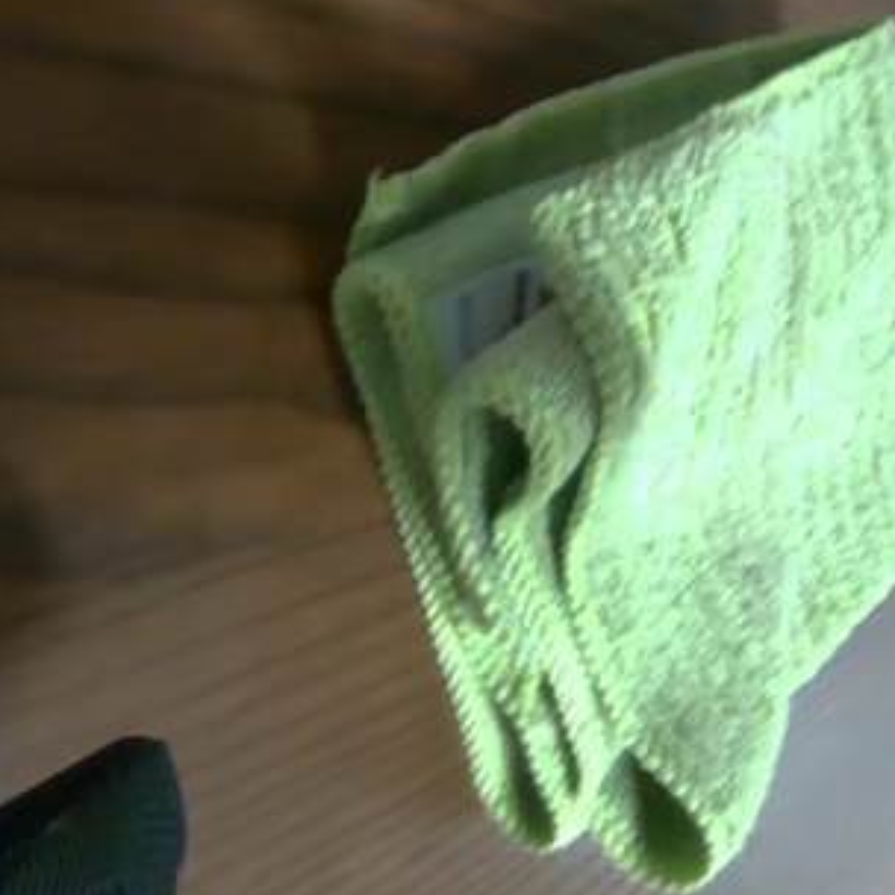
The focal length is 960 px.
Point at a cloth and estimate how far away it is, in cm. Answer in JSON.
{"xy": [666, 460], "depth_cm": 15.9}
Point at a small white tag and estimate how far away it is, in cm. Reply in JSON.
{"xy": [484, 304], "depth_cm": 13.5}
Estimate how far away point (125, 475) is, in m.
0.120
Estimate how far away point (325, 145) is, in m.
0.140
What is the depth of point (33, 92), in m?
0.110
